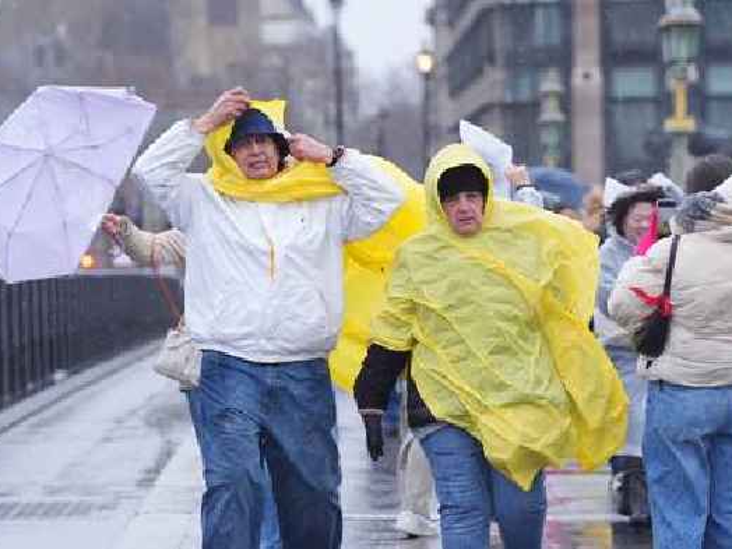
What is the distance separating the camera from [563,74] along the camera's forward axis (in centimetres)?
6969

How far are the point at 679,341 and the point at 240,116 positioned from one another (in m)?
1.90

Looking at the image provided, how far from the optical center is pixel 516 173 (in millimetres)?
10009

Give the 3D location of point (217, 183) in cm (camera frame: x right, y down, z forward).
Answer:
(-57, -35, 837)

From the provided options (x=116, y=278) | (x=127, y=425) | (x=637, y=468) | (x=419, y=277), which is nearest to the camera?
(x=419, y=277)

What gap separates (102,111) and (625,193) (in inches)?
126

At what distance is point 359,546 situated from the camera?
10.2 metres

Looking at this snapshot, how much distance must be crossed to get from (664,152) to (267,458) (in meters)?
40.8

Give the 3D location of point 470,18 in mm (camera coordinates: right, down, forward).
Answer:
(3793, -9317, 79839)

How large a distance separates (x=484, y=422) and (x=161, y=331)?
26.4m

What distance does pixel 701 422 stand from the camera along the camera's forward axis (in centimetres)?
844

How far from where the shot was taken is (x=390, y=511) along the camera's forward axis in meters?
11.3

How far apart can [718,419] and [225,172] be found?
6.96 feet

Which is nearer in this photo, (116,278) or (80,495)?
(80,495)

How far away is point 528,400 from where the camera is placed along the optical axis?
7834mm

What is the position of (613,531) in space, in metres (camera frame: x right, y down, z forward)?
(1.21, 1.25, 10.64)

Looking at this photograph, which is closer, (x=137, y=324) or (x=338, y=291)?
(x=338, y=291)

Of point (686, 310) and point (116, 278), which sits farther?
point (116, 278)

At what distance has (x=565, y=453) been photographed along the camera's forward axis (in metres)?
7.93

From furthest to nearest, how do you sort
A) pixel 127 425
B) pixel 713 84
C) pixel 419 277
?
pixel 713 84 > pixel 127 425 > pixel 419 277

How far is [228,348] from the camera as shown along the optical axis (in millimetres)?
8123

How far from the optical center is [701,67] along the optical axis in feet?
220

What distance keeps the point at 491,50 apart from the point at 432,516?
6263cm
